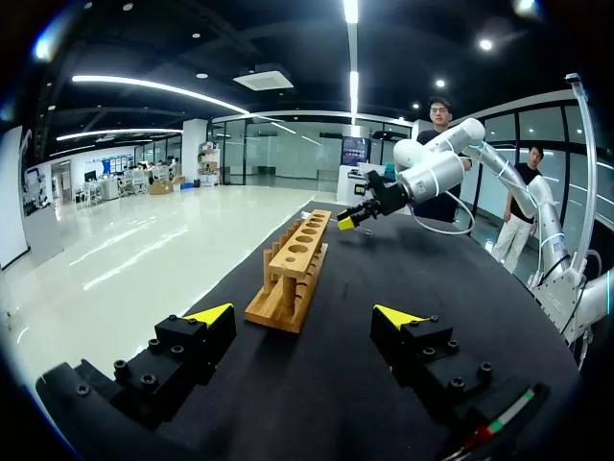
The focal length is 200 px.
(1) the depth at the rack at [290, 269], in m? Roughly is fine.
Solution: The rack at [290, 269] sits about 0.19 metres away.
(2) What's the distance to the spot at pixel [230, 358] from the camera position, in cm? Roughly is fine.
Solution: That's 17 centimetres.
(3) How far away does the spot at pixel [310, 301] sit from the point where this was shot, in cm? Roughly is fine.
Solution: It's about 28 centimetres away.
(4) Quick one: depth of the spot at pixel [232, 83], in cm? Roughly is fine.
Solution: Roughly 300 centimetres from the viewpoint.
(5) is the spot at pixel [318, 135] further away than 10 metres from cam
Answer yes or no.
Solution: No.
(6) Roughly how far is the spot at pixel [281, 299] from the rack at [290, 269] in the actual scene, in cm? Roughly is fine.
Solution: 8 centimetres
